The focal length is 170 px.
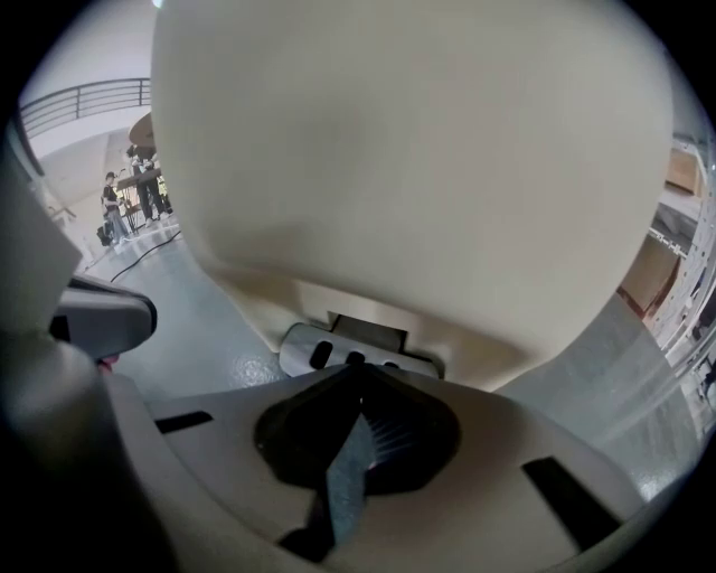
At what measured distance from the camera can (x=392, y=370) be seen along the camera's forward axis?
3.92 inches

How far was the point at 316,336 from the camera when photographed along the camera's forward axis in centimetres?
13.9

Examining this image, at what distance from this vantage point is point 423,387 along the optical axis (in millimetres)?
74

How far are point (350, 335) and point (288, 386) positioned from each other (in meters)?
0.072

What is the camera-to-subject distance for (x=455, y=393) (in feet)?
0.210

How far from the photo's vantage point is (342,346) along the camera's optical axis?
0.436 ft

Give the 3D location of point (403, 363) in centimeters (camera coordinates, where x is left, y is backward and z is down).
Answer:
(-3.4, -12.3, 6.2)

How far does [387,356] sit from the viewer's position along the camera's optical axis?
126 mm

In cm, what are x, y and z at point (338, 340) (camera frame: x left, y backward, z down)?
(1.7, -13.5, 4.7)

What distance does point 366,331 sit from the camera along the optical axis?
0.453ft

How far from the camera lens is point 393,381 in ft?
0.282

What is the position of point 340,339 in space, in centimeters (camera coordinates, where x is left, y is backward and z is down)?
(1.6, -13.5, 4.6)

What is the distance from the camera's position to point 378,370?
0.326 feet
